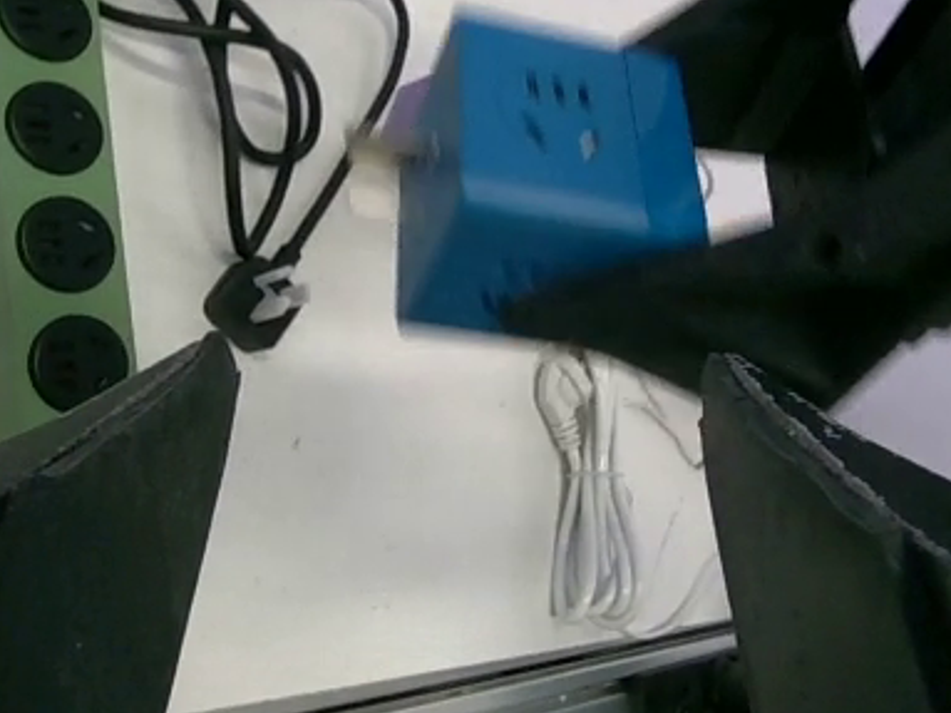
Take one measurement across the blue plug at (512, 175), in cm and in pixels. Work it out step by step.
True size ≈ 7.1 cm
Opposite edges: (401, 175), (696, 175)
Size in pixels = 696 − 401 = 295 px
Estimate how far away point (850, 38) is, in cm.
25.0
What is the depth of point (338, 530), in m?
0.458
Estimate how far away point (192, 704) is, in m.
0.385
